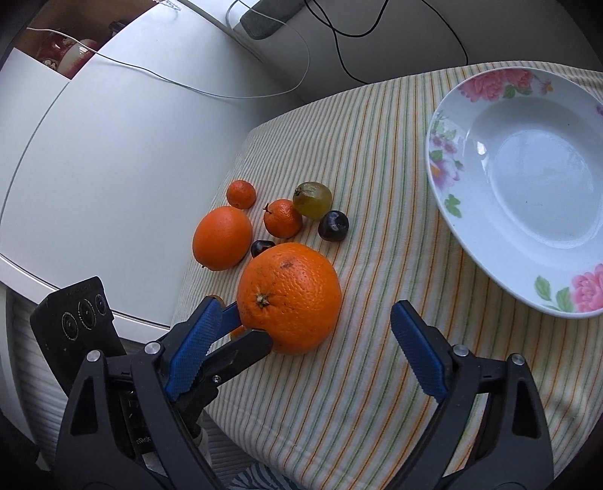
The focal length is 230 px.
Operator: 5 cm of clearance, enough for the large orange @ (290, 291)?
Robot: No.
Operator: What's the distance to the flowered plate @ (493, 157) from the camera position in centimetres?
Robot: Approximately 11.8 cm.
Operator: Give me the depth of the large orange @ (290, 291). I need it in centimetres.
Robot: Approximately 13.9 cm.
